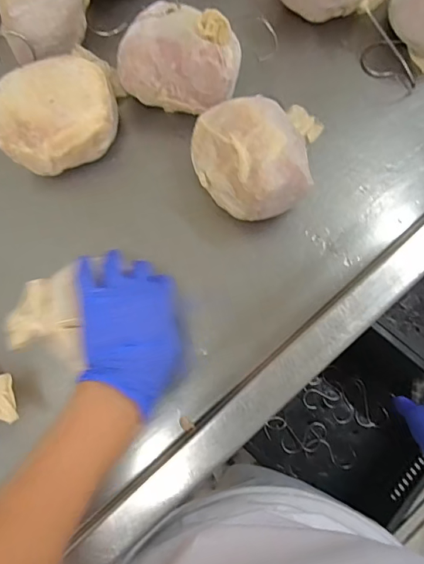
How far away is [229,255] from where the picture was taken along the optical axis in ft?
1.73

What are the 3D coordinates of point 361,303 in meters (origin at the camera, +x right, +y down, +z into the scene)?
(0.146, 0.022, 0.461)

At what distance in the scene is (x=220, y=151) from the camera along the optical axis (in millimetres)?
477

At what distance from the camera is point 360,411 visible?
43.85 inches

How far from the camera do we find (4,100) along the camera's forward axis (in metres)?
0.48

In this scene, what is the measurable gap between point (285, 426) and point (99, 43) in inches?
35.13

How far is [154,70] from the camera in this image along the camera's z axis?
0.49 m

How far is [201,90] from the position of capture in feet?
1.67

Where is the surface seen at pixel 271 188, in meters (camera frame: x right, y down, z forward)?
(0.057, -0.089, 0.452)

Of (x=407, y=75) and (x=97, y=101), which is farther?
(x=407, y=75)

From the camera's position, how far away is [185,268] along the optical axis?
0.53m

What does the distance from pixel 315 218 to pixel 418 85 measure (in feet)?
0.71

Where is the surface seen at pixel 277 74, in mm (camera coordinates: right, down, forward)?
(84, -269, 611)

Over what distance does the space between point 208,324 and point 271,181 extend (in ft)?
0.55

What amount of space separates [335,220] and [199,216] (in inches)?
6.14

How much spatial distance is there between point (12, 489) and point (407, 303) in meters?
1.09

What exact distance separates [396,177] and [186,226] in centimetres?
24.5

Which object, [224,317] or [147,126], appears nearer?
[224,317]

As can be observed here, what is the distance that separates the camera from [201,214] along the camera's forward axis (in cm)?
54.3

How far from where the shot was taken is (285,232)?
0.53 meters
